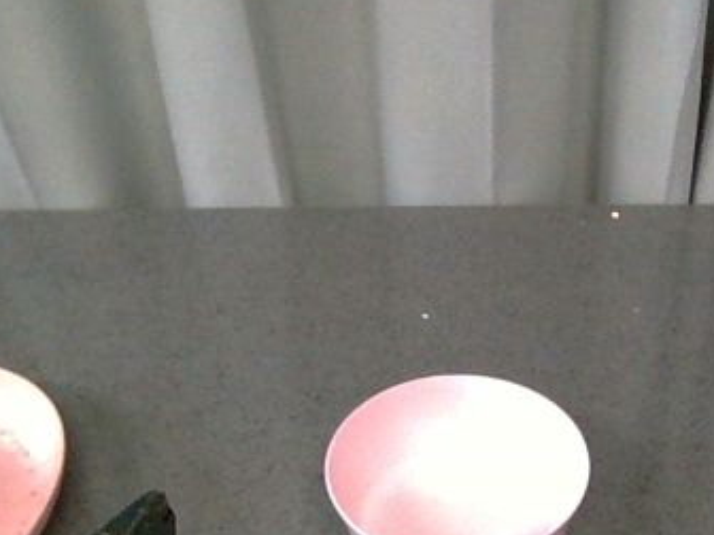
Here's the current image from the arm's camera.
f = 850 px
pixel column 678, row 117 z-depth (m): 0.667
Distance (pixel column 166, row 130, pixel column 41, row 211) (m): 0.139
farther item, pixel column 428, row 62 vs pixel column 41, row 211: pixel column 41, row 211
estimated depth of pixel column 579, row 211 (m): 0.738
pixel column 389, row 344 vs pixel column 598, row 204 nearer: pixel column 389, row 344
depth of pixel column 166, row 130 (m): 0.774
